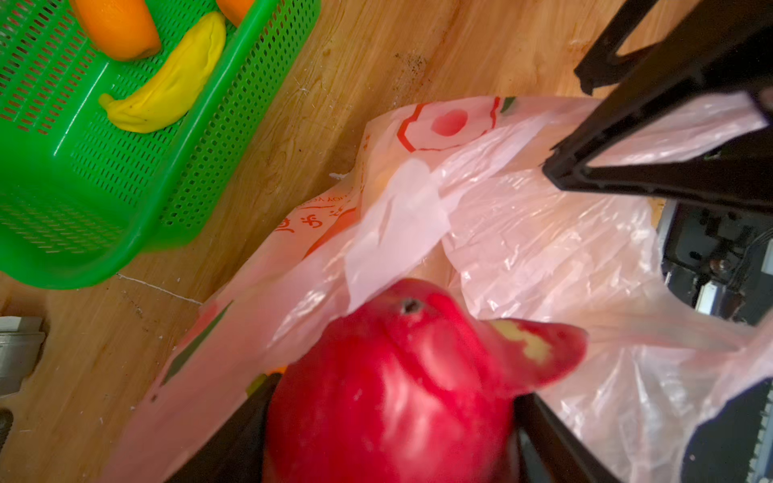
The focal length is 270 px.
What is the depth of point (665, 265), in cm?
24.5
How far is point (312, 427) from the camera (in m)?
0.07
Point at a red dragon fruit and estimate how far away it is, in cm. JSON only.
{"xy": [389, 376], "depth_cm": 6.6}
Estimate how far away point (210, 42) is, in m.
0.28
